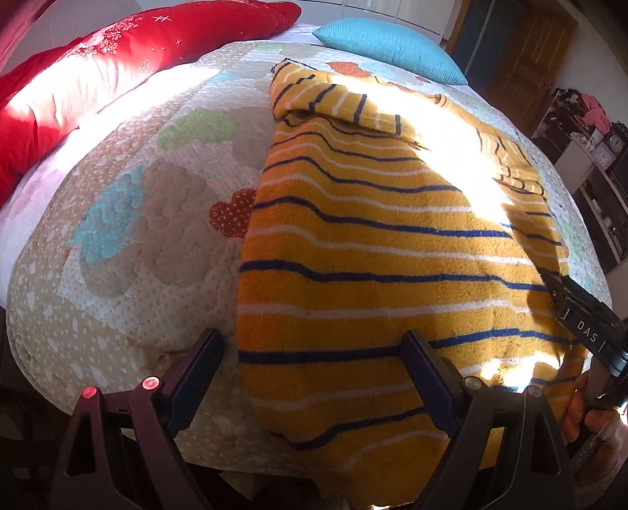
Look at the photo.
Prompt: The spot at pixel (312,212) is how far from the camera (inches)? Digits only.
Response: 5.6

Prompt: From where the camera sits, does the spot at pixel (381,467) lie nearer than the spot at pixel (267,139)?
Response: Yes.

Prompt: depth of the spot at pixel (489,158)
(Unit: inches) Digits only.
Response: 9.2

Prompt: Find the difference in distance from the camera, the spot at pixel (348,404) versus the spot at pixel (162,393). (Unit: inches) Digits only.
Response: 1.6

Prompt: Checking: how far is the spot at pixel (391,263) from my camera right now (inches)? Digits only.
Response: 5.5

